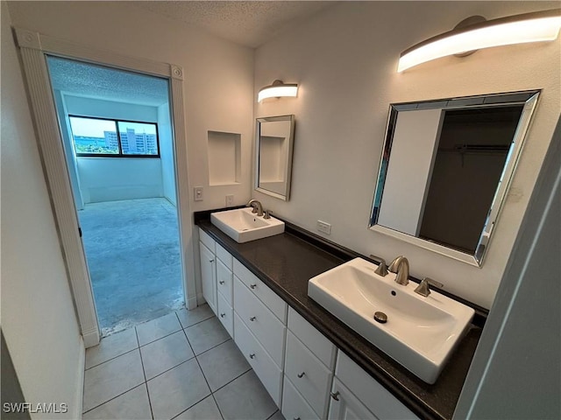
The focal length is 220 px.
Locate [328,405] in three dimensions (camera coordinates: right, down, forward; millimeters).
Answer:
(205, 840, 952)

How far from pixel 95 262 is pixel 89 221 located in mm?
2030

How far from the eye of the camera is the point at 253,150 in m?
2.20

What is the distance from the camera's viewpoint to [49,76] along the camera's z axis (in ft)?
4.40

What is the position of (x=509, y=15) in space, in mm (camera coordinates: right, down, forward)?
(832, -708, 806)

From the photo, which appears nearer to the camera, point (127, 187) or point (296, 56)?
point (296, 56)

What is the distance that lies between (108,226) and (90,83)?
8.25ft

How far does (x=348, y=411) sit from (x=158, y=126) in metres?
7.18

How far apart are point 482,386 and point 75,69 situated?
15.0 ft

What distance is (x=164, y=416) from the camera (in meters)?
1.33

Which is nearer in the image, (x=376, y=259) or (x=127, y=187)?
(x=376, y=259)

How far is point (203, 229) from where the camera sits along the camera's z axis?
1.90 meters

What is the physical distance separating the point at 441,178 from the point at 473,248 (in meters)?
0.33

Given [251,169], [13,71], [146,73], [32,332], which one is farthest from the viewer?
[251,169]

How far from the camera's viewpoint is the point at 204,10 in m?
1.46

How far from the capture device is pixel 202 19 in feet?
5.18

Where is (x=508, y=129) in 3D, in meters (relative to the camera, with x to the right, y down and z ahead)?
(0.87, -0.31, 0.85)

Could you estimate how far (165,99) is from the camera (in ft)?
16.8

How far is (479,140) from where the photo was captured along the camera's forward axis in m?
0.93

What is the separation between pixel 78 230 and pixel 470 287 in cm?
236

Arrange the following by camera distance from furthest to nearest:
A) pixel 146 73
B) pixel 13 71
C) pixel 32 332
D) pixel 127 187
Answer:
1. pixel 127 187
2. pixel 146 73
3. pixel 13 71
4. pixel 32 332

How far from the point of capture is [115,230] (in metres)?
4.05

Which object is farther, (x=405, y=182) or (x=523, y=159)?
(x=405, y=182)
